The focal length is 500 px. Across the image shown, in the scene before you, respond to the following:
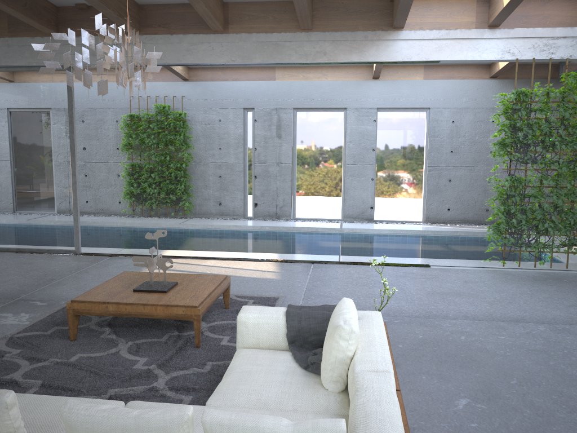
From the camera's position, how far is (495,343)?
13.6 ft

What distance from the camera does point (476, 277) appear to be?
20.8 ft

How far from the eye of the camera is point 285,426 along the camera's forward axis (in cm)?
171

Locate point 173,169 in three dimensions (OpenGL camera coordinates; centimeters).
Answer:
(-259, 106, -1121)

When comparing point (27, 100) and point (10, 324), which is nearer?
point (10, 324)

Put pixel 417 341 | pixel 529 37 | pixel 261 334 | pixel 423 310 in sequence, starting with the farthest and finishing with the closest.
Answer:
pixel 529 37, pixel 423 310, pixel 417 341, pixel 261 334

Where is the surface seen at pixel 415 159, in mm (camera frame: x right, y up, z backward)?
(2746, 1242, -10847)

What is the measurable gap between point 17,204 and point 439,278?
6.18m

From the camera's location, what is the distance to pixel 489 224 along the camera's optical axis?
35.3 feet

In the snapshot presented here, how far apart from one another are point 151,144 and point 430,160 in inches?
245

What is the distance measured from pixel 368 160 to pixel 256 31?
16.2 ft

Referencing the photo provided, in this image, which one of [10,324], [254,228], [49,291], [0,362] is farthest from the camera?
[254,228]

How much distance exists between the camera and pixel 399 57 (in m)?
6.49

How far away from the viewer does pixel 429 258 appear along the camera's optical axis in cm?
770

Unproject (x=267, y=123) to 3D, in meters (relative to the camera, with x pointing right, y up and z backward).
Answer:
(-0.47, 2.05, -11.05)

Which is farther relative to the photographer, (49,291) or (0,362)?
(49,291)

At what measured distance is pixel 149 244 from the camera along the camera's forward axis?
859 centimetres

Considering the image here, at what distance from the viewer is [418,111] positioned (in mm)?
10674

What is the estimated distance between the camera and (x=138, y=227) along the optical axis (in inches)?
413

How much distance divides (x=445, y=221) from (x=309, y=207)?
3.00m

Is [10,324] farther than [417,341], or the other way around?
[10,324]

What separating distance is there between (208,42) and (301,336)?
4854mm

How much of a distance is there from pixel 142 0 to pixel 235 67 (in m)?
4.52
